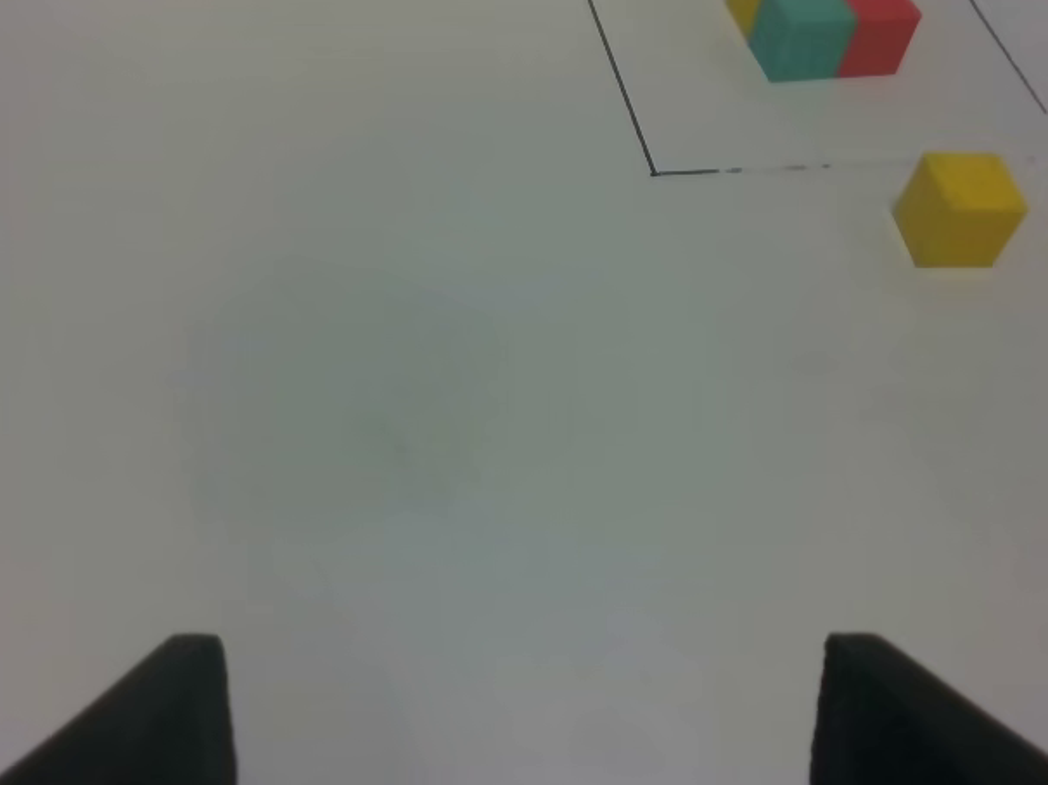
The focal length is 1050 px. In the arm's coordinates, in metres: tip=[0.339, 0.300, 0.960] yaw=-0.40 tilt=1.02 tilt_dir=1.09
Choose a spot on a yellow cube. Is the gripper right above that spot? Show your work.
Yellow cube: pixel (962, 208)
Going straight down, the gripper lands: below the picture
Offset right in the picture ≈ 0.232 m
Offset up in the picture ≈ 0.301 m
Picture right, in the arm's axes = (cos(yaw), sin(yaw)) = (cos(-0.40), sin(-0.40)) = (0.921, -0.389)
Picture up, in the arm's axes = (-sin(yaw), cos(yaw)) = (0.389, 0.921)
Move = offset right * picture right + offset up * picture up = 0.232 * (0.921, -0.389) + 0.301 * (0.389, 0.921) = (0.331, 0.187) m
Target = tip + move = (0.339, 0.300) + (0.331, 0.187) = (0.670, 0.487) m
Length of the move = sqrt(0.331^2 + 0.187^2) = 0.380 m
Lined up (within 0.02 m)? 0.380 >= 0.02, so no
